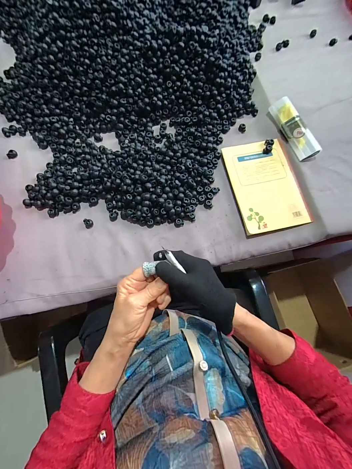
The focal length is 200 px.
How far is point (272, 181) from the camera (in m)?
0.42
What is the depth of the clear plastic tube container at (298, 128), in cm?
44.5
